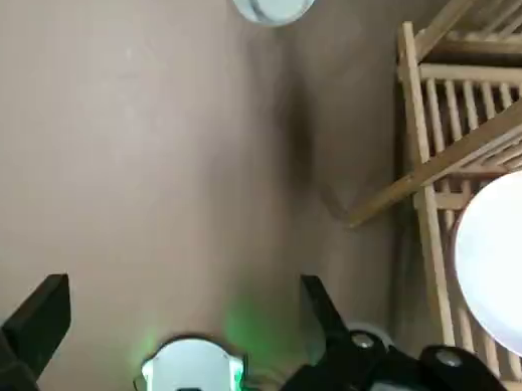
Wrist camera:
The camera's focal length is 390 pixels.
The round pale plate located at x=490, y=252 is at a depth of 0.393 meters.
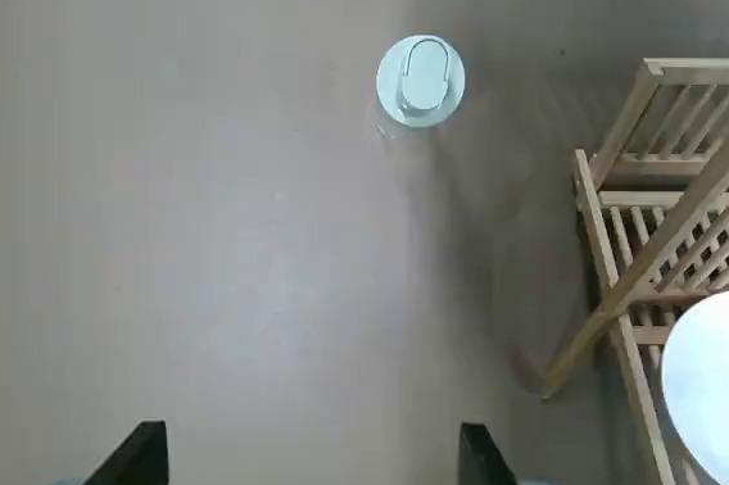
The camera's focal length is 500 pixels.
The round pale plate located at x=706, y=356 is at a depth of 0.425 meters.
